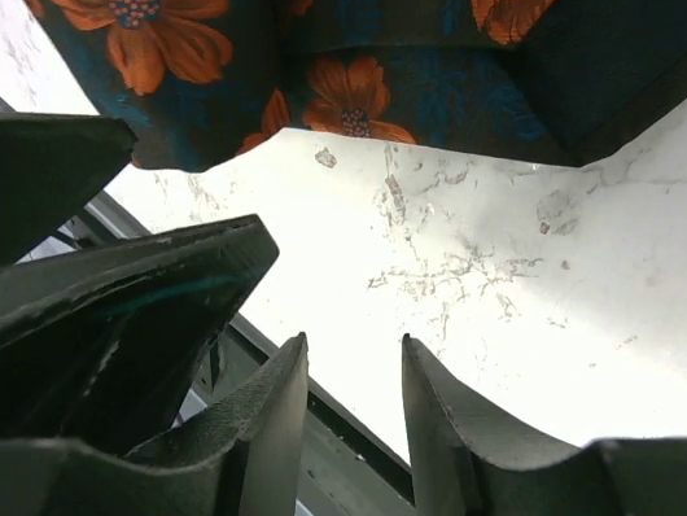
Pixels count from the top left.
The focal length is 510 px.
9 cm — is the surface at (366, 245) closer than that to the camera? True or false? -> False.
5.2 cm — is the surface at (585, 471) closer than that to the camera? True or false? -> True.
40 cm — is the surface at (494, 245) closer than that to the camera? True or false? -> True.
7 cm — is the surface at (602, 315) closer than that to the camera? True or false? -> False.
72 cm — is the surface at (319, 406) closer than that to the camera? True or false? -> True.
